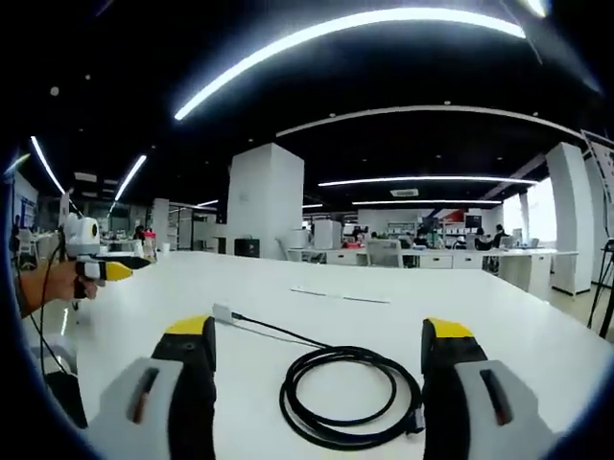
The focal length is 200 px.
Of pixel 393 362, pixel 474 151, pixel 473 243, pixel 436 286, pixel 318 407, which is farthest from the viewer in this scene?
pixel 474 151

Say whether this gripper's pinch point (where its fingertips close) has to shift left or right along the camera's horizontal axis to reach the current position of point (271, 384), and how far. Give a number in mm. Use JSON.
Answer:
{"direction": "left", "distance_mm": 60}

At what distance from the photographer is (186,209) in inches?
222.69

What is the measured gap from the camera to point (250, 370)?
19.0cm

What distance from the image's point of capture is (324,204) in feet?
17.866

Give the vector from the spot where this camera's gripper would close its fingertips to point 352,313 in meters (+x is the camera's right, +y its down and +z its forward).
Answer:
(0.062, 0.112, 0.270)

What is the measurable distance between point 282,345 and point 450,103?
2.969 metres

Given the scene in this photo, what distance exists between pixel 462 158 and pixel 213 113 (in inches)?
188.49

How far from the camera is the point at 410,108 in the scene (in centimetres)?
216.2

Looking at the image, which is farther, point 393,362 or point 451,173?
point 451,173

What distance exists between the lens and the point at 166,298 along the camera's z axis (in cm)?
38.3

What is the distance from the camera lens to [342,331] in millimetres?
316

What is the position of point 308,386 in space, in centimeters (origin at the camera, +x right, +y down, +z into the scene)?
(-1.0, 16.0, 16.9)

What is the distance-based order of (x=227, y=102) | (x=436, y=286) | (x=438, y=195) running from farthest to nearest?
1. (x=438, y=195)
2. (x=227, y=102)
3. (x=436, y=286)

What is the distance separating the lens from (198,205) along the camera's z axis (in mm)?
5623

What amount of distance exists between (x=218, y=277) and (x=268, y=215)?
256.2 cm

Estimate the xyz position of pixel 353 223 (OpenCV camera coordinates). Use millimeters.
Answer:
(999, -293, 5599)

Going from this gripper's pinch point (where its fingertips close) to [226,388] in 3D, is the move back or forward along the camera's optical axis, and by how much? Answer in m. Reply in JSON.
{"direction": "forward", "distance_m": 0.020}

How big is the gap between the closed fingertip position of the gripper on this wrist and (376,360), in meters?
0.136

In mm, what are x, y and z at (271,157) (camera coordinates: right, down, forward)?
(-800, -1316, 3243)

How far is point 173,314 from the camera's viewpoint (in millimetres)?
302

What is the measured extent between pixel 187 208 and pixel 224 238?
10.696 ft

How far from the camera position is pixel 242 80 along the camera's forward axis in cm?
181.4

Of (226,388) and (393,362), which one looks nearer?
(226,388)

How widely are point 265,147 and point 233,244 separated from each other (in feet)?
6.125

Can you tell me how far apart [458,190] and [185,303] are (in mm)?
6375

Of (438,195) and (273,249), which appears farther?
(438,195)
